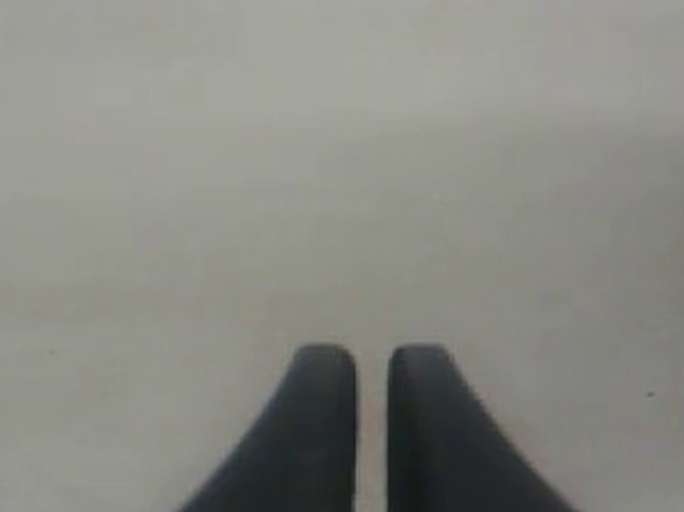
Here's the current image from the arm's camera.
From the lens, the spot at pixel (253,396) is about thirty-nine centimetres away.
The camera's distance to the spot at pixel (226,398) comes out to thirty-nine centimetres.
In camera coordinates, the spot at pixel (288,122) has a depth of fifty-three centimetres.
The distance of the spot at pixel (563,161) from the spot at pixel (226,398) is about twenty centimetres.
In this image, the depth of the spot at pixel (563,161) is roughly fifty centimetres.
The picture puts the spot at pixel (118,221) at a depth of forty-seven centimetres.
The spot at pixel (490,150) is at a depth of fifty-one centimetres.
